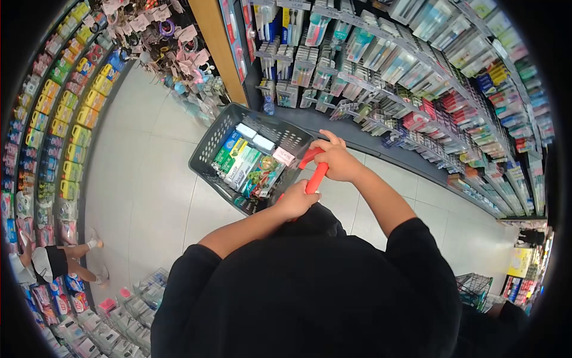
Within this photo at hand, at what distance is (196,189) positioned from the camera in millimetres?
1197

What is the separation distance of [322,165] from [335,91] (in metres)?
0.620

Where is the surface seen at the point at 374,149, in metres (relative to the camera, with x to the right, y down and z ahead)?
(0.647, -0.247, 1.124)

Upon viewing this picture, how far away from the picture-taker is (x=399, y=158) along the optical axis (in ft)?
3.792

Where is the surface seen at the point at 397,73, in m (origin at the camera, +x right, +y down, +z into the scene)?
(0.474, -0.450, 0.525)

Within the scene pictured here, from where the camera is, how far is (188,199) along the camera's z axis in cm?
120.2

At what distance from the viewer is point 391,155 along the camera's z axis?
115.4 cm

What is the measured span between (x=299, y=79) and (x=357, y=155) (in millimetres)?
733

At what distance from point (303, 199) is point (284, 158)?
582 millimetres

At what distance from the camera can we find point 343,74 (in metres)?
0.600

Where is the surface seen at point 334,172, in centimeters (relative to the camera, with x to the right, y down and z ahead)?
(12.2, -2.8, 40.3)

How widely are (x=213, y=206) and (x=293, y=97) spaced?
887 mm

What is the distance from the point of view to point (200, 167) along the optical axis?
2.822 feet

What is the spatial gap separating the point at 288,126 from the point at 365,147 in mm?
693

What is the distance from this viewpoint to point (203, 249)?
0.934 ft

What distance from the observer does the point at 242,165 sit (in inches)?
36.48

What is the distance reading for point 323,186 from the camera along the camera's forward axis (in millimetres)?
1216
